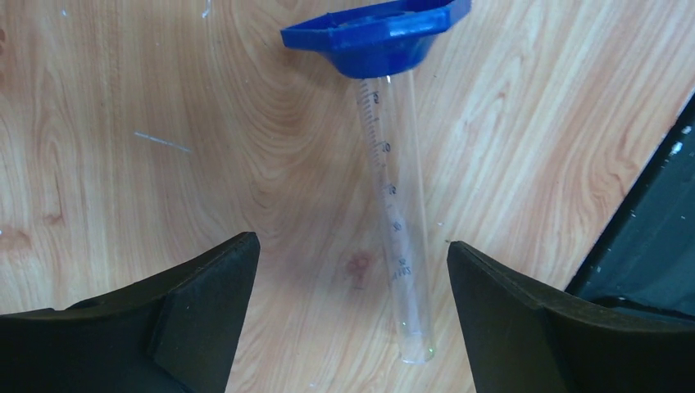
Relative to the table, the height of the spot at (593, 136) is 0.0 cm.
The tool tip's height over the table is 2.0 cm.
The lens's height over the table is 14.5 cm.
